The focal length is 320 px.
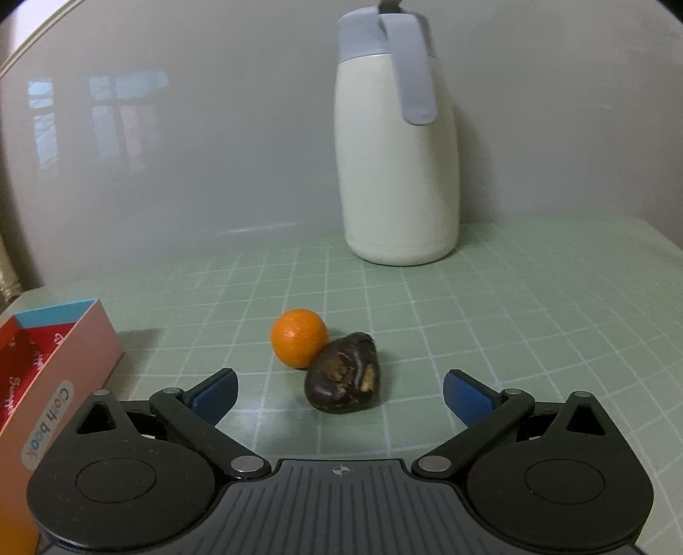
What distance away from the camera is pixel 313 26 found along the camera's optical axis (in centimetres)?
29.4

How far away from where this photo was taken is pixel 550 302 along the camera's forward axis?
23.6 cm

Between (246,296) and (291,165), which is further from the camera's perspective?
(291,165)

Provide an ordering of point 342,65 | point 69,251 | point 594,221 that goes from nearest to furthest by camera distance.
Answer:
1. point 342,65
2. point 594,221
3. point 69,251

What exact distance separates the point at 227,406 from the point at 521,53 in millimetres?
512

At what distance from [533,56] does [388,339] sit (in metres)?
0.44

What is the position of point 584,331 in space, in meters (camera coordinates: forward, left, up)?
(0.198, -0.193, -0.028)

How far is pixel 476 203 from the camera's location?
408 millimetres

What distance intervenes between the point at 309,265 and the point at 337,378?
202 millimetres

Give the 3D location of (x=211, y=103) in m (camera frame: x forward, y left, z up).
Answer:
(0.344, 0.174, 0.258)

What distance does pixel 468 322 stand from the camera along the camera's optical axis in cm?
23.2

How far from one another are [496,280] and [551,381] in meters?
0.13

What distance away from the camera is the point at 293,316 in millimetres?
202

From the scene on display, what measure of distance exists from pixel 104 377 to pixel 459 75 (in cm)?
51.3

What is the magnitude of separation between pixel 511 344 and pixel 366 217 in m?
0.18

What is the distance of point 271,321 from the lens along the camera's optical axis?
26.6 centimetres

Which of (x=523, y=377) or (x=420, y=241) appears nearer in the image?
(x=523, y=377)

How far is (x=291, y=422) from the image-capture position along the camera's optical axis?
6.83 inches

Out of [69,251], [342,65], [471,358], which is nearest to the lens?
[471,358]

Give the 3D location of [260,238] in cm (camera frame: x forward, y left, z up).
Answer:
(43.9, 11.5, 8.1)

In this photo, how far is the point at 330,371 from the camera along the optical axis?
172 mm

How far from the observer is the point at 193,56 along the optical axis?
30.7 cm
